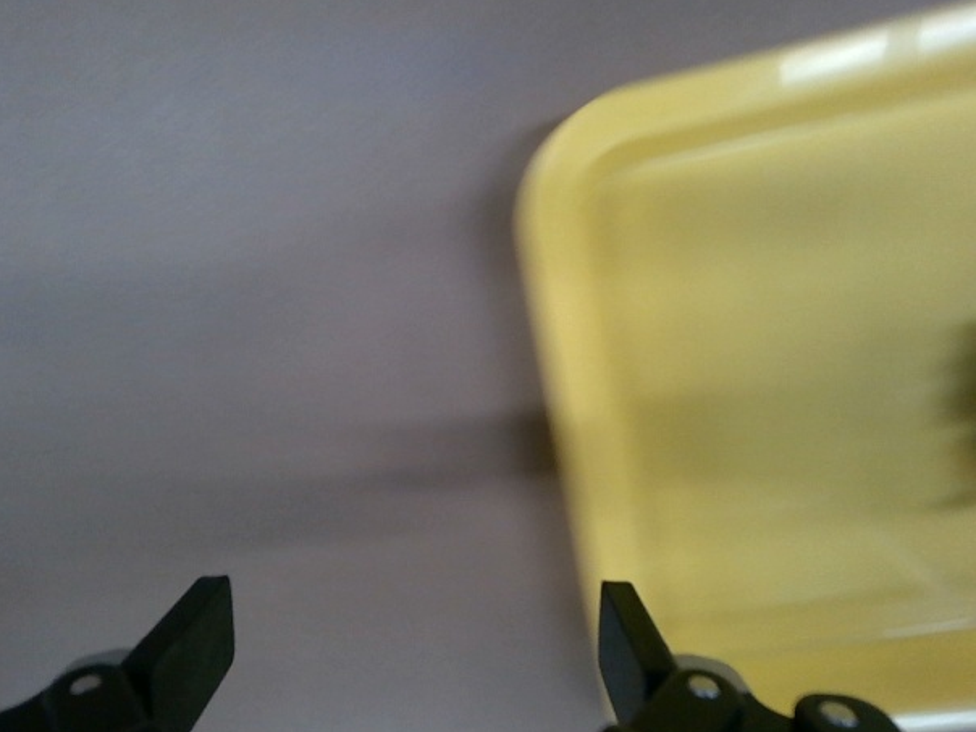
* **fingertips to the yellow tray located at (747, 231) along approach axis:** 66 mm
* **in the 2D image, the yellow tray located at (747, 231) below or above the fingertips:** above
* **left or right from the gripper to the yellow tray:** right
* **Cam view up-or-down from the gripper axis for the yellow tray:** up
